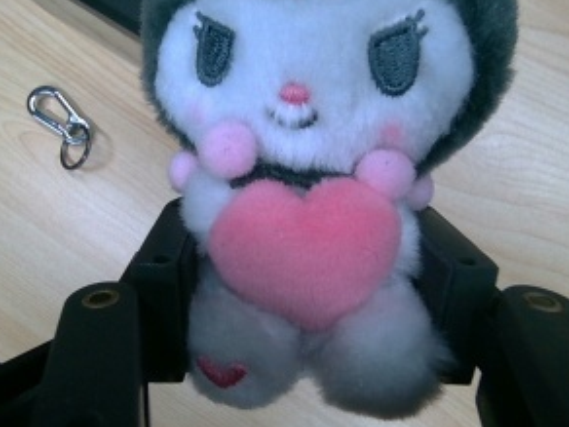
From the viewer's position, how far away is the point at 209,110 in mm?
73

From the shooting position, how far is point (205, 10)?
0.07 meters

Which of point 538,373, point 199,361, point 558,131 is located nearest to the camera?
point 538,373

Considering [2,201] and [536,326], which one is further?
[2,201]

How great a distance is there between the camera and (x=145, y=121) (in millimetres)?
265

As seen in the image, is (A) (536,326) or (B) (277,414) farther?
(B) (277,414)

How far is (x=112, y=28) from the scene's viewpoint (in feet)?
0.87

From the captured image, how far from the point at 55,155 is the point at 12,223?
0.06 m

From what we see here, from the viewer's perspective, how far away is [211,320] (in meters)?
0.08

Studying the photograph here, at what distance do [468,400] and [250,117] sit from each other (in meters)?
0.25

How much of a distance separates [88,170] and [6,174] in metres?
0.06

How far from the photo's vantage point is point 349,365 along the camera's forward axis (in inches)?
2.83

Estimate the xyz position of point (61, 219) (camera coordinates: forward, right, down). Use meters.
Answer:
(0.269, -0.146, 0.004)

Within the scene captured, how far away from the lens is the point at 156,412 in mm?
266

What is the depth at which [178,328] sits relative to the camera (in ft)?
0.25

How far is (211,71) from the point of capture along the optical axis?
0.231 feet

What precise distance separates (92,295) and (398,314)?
0.05 metres

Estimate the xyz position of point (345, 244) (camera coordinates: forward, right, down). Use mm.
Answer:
(68, 10, 5)

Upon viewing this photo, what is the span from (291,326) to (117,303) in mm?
30

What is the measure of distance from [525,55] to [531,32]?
1.4 cm

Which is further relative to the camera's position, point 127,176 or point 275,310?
point 127,176

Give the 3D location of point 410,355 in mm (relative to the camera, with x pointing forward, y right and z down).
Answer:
(72, 21, 24)

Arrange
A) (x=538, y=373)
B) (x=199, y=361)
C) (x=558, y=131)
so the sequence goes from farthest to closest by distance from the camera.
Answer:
1. (x=558, y=131)
2. (x=199, y=361)
3. (x=538, y=373)
